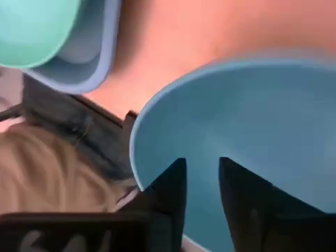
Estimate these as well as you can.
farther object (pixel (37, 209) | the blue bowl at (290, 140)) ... Pixel (37, 209).
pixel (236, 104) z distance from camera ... 16.5 cm.
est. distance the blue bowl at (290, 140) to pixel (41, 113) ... 69.3 cm.
